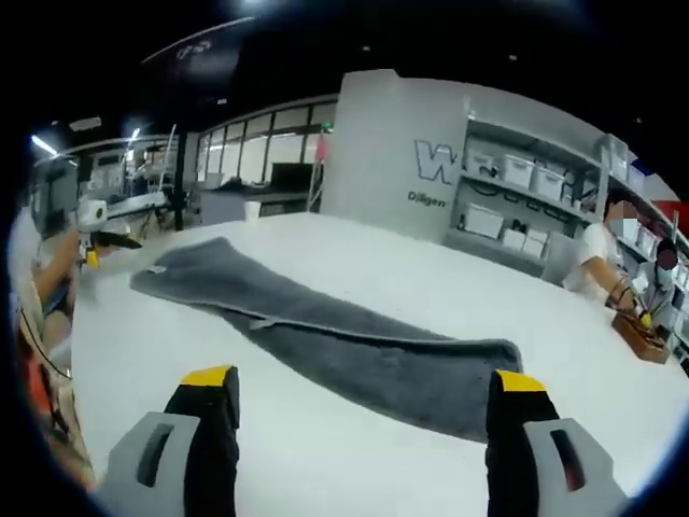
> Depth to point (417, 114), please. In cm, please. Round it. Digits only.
224
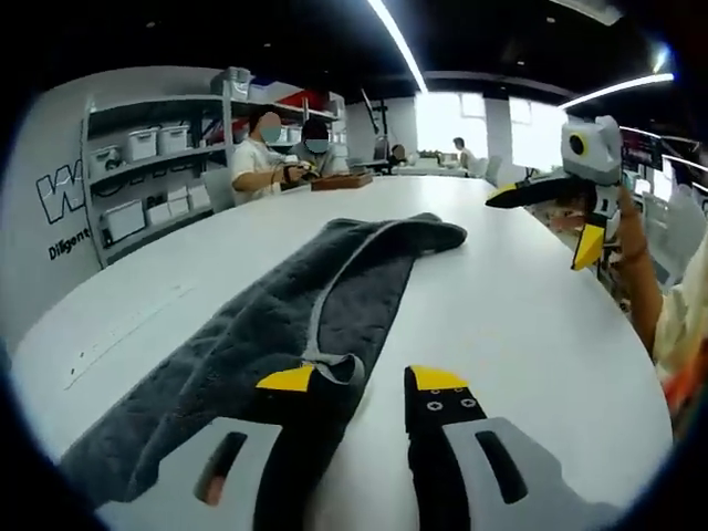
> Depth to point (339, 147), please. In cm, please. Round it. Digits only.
427
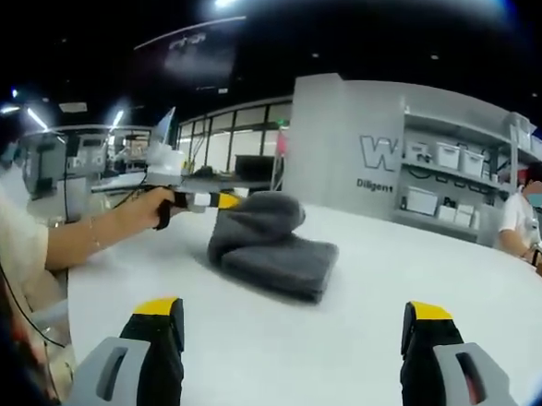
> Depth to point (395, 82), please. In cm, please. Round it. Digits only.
204
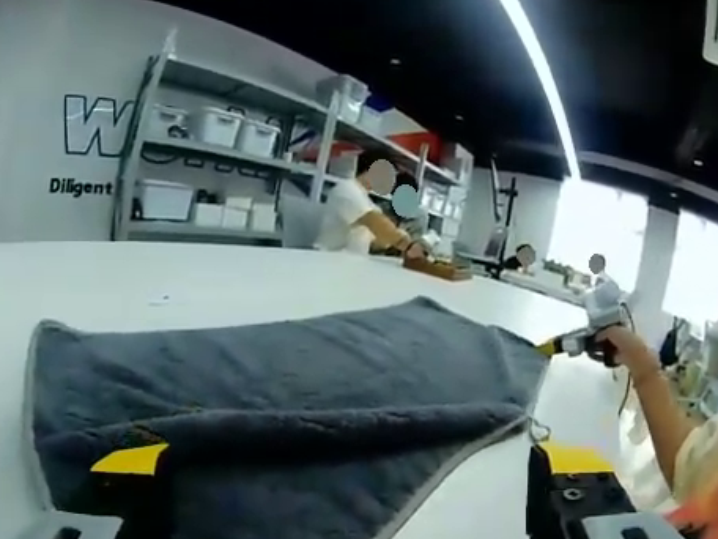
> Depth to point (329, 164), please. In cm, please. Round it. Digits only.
336
